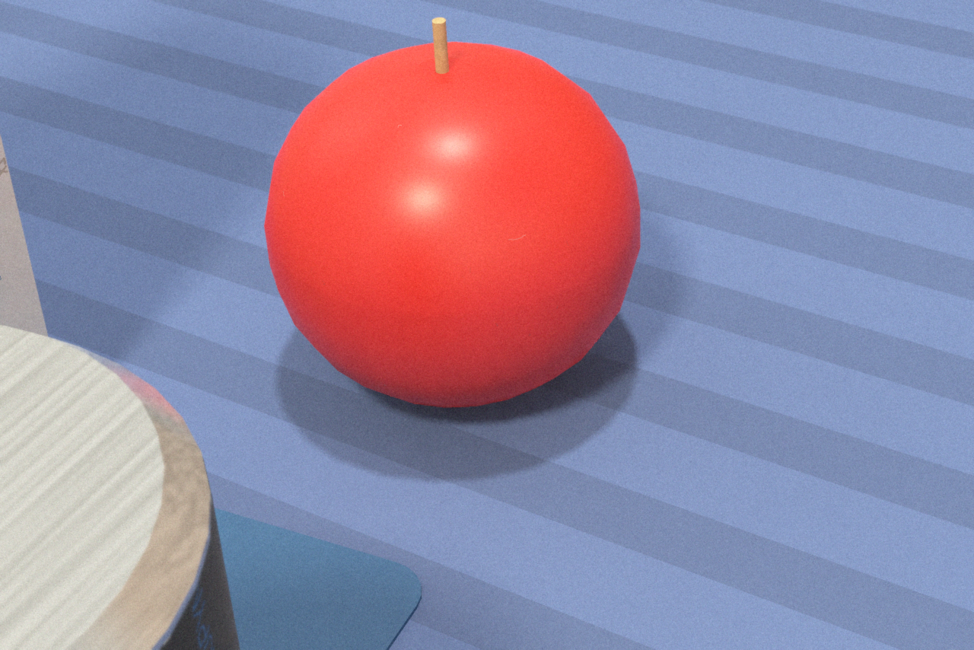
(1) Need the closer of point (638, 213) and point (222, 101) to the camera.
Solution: Point (638, 213).
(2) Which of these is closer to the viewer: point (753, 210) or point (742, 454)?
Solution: The closer one is point (742, 454).
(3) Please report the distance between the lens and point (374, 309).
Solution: It's about 327 mm away.
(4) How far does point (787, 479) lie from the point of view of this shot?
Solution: About 342 mm.
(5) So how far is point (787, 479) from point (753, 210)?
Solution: Approximately 93 mm.
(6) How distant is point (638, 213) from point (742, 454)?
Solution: 50 mm or so.
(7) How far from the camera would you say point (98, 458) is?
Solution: Roughly 183 mm.
